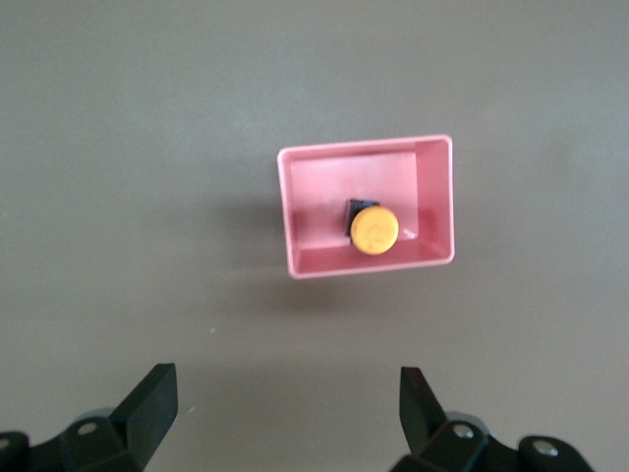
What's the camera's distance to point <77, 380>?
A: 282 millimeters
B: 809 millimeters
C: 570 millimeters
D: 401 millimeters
D: 401 millimeters
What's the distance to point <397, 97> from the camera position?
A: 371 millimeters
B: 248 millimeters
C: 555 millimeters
A: 371 millimeters
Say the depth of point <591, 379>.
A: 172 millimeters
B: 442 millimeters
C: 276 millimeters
B: 442 millimeters
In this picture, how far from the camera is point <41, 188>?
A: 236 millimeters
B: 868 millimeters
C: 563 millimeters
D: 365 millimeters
D: 365 millimeters
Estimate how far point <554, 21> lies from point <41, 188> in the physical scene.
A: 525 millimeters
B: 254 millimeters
A: 525 millimeters
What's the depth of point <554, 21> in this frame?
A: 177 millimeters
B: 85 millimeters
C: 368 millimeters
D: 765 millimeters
C: 368 millimeters
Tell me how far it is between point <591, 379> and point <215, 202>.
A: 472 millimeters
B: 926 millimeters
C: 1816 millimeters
A: 472 millimeters
